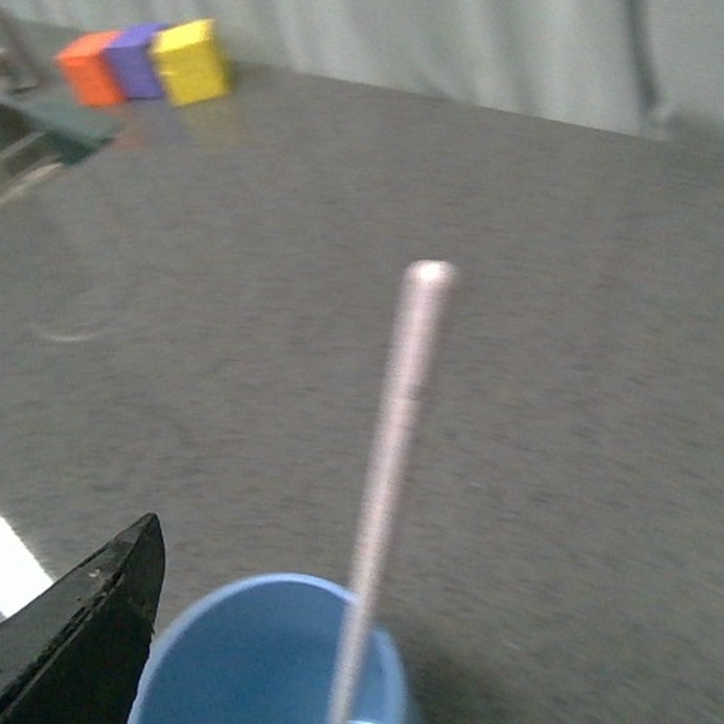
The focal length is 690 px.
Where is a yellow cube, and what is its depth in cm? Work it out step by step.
Location: (186, 57)
Edges: (179, 27), (201, 99)
Span in pixels = sqrt((201 - 179)^2 + (99 - 27)^2) = 75 px
Physical span: about 7.6 cm
Distance from the camera = focal length * physical span / span in pixels = 690 * 7.6 / 75 = 69.9 cm
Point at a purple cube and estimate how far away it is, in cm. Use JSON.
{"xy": [129, 61], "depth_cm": 75.6}
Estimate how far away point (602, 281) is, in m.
0.418
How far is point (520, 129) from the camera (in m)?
0.558
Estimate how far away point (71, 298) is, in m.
0.552
